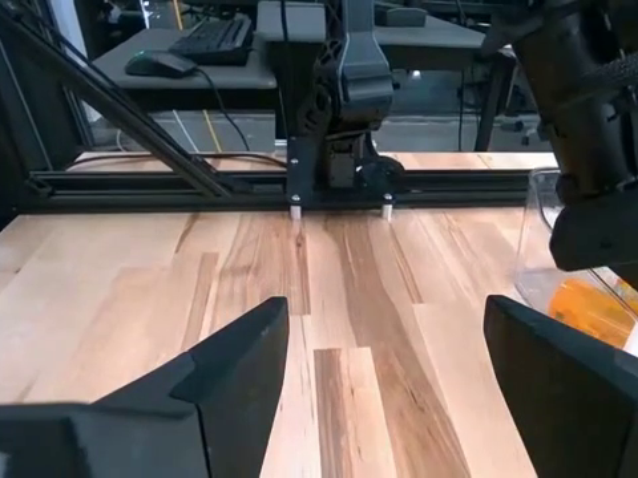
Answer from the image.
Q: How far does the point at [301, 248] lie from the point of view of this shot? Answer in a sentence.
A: The point at [301, 248] appears at a camera distance of 0.443 m.
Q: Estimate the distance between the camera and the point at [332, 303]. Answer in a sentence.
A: Looking through the camera, the point at [332, 303] is about 0.374 m away.
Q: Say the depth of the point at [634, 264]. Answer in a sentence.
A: Relative to the camera, the point at [634, 264] sits at a depth of 0.262 m.
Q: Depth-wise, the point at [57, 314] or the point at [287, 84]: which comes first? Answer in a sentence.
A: Comparing the point at [57, 314] with the point at [287, 84], the nearer to the camera is the point at [57, 314].
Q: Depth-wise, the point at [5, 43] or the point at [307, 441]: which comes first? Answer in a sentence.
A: Of the point at [5, 43] and the point at [307, 441], the shallower in depth is the point at [307, 441].
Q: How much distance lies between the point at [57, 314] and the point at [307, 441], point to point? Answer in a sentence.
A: A straight line from the point at [57, 314] to the point at [307, 441] would be 0.233 m long.
